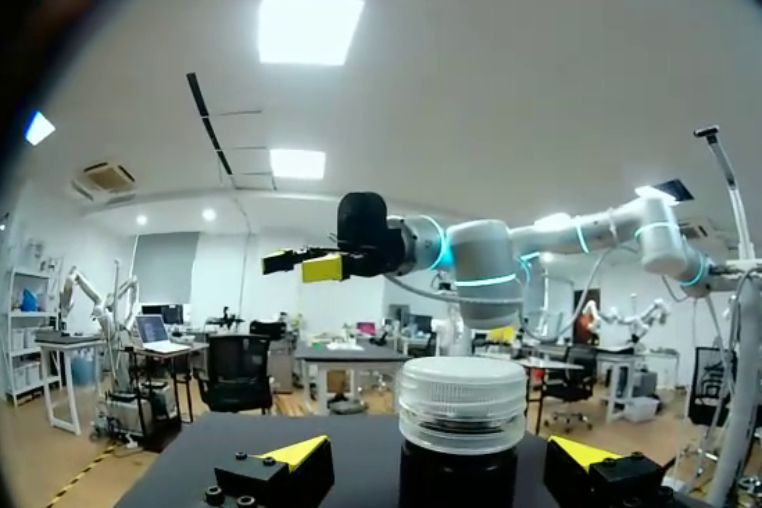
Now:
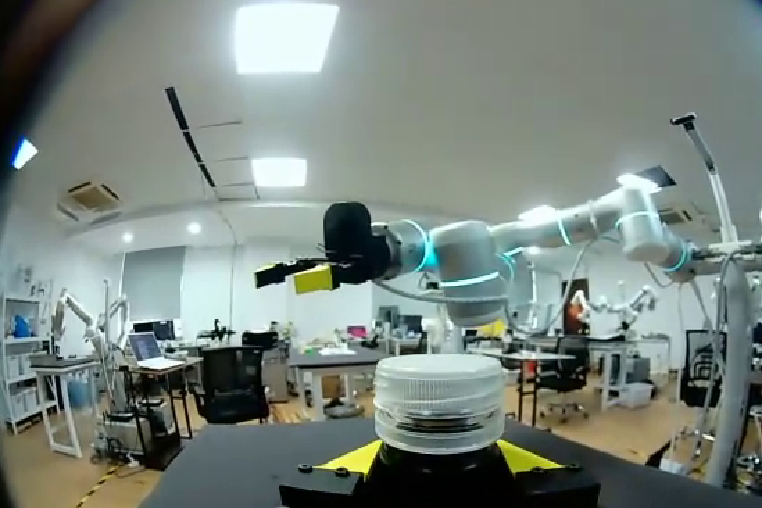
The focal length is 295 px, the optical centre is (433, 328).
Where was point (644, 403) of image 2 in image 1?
[649, 417]
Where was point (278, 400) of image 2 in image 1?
[282, 391]
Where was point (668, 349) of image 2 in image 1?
[676, 364]
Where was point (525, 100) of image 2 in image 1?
[547, 105]
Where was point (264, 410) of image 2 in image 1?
[267, 400]
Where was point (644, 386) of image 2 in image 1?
[650, 401]
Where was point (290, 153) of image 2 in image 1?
[309, 145]
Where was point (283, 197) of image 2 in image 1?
[300, 189]
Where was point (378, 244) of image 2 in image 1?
[393, 237]
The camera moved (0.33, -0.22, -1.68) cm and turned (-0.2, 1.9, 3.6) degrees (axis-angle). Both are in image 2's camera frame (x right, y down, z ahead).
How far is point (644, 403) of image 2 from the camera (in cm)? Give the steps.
In image 1: (649, 417)
Lens distortion: too large to triangulate
Depth ≈ 320.4 cm
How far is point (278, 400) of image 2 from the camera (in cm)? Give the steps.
In image 1: (282, 391)
Lens distortion: too large to triangulate
Depth ≈ 260.8 cm
